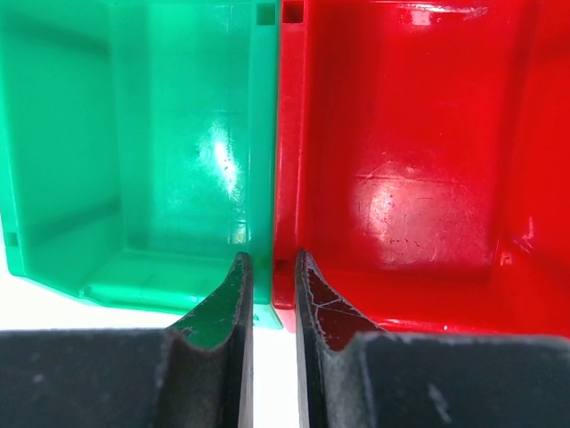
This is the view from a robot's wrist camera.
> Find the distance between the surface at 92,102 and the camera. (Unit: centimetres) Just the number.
20.4
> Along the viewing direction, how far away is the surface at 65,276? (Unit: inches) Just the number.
7.6
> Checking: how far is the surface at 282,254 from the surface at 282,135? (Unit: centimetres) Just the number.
4.6
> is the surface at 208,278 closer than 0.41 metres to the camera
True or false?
true
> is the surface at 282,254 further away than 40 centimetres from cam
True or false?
false
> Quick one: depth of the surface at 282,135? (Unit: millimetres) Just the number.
142
